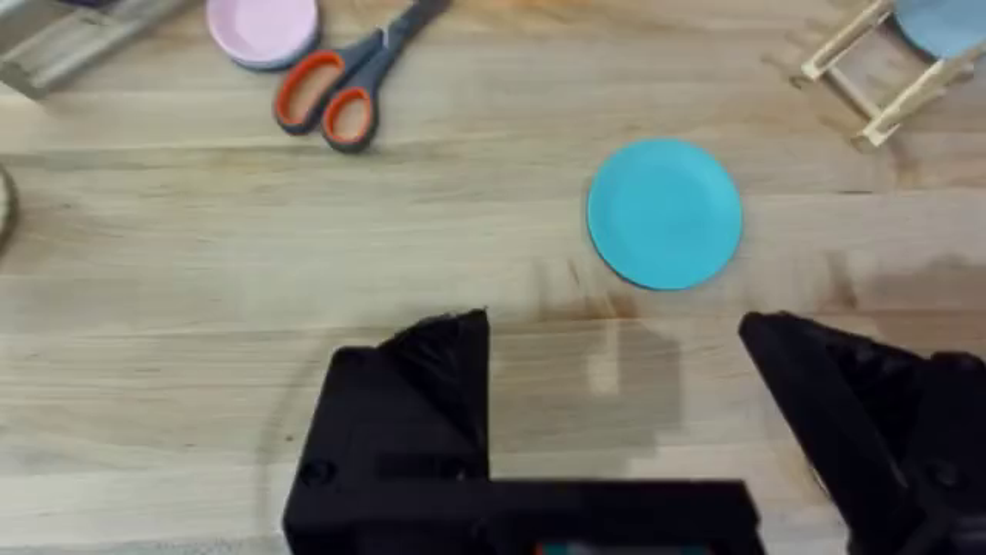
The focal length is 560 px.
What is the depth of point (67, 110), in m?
0.42
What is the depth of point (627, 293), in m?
0.41
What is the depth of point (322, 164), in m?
0.42
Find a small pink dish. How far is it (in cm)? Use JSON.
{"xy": [264, 25], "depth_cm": 42.3}
